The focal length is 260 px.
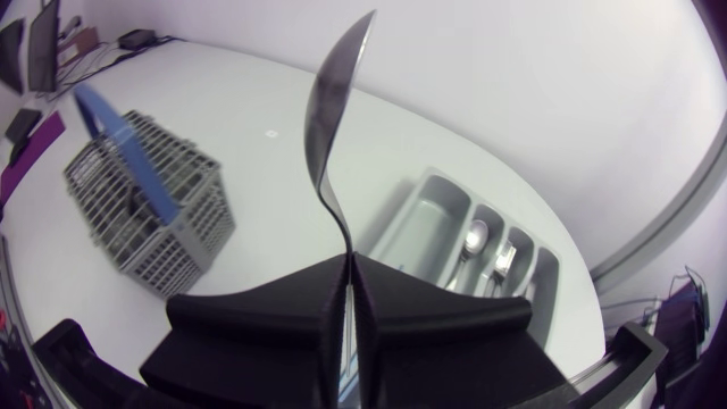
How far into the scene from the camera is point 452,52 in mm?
461

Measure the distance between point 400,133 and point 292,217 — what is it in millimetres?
293

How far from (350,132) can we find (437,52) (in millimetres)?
262

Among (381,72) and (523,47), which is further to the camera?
(381,72)

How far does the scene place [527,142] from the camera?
507 mm

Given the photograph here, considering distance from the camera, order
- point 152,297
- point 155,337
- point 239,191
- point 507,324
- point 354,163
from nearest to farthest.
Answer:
1. point 507,324
2. point 155,337
3. point 152,297
4. point 239,191
5. point 354,163

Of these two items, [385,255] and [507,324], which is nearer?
[507,324]

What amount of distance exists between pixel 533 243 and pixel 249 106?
0.583 metres

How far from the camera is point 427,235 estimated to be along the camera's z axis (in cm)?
36.8

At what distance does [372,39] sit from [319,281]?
58.4 cm

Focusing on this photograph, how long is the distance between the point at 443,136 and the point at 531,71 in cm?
25.6

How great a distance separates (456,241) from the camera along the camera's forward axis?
0.306 metres

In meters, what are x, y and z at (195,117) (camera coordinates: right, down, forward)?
(-0.321, -0.152, 0.444)

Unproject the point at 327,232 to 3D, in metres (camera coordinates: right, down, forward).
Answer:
(-0.034, 0.055, 0.344)

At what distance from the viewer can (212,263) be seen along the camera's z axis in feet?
0.920

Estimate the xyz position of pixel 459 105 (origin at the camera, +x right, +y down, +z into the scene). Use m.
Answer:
(0.244, -0.198, 0.535)

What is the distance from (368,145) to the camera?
0.472m

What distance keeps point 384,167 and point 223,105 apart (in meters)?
0.363

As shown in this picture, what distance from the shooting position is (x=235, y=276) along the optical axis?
0.279 meters

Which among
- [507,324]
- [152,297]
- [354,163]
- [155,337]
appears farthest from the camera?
[354,163]

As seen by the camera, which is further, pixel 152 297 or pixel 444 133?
pixel 444 133

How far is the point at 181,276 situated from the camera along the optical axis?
0.735 ft

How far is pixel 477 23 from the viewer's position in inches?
15.45
